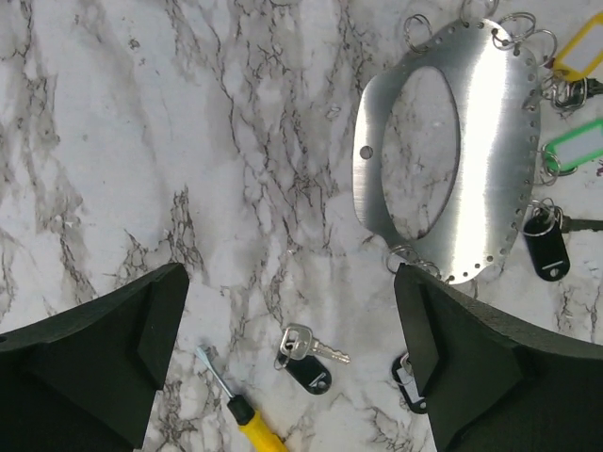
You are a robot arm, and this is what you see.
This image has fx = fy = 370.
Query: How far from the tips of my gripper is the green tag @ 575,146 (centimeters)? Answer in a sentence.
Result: The distance from the fingertips to the green tag @ 575,146 is 22.0 cm.
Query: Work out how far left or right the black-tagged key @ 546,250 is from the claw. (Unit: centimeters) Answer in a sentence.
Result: Measured left/right from the fingertips, the black-tagged key @ 546,250 sits 17.3 cm right.
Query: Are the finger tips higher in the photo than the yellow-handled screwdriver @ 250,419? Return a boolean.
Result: True.
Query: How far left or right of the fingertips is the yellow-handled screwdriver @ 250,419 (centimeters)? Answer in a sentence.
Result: Taken left-right from the claw, the yellow-handled screwdriver @ 250,419 is located 3.4 cm left.
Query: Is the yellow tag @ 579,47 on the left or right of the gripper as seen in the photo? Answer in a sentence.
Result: To grasp the yellow tag @ 579,47, the jaws have to slide right.
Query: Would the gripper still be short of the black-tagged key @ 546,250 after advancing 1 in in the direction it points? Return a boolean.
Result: true
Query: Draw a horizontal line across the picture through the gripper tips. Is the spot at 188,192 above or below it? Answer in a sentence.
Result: In the picture, the spot at 188,192 is above the gripper tips.
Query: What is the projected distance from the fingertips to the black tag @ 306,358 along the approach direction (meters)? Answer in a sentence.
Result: In the pointing direction, the distance still to close between the jaws and the black tag @ 306,358 is 0.022 m.
